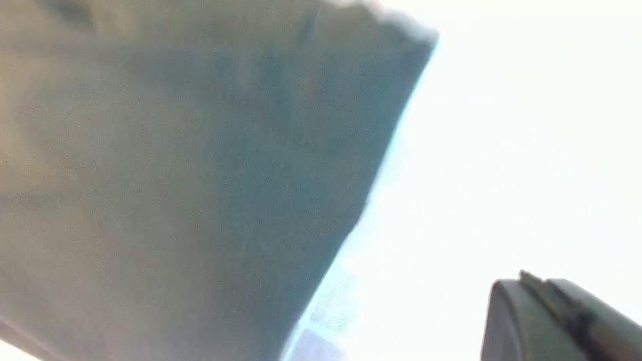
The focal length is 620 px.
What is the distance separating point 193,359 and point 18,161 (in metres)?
0.148

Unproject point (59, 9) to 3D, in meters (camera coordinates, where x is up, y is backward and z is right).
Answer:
(0.096, -0.342, -0.146)

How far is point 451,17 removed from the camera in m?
0.317

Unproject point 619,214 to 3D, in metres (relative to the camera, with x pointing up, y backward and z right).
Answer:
(-0.017, -0.315, 0.149)

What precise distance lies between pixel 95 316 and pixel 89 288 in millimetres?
16

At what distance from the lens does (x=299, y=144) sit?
32.9 cm

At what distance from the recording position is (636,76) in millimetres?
310

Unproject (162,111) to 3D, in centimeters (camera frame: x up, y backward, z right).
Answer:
(3.8, -33.6, -8.7)

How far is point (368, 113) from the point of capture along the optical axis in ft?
1.065

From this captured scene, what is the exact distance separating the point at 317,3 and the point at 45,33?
0.154 m

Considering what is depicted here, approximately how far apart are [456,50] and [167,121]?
0.158 meters

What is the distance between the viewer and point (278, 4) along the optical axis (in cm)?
32.7

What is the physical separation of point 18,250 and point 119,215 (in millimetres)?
63

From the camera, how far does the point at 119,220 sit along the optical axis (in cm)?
34.1

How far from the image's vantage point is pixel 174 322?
1.111ft

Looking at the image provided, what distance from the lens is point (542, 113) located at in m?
0.316

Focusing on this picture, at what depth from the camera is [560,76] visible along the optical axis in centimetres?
31.4

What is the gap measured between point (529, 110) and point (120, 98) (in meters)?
0.218
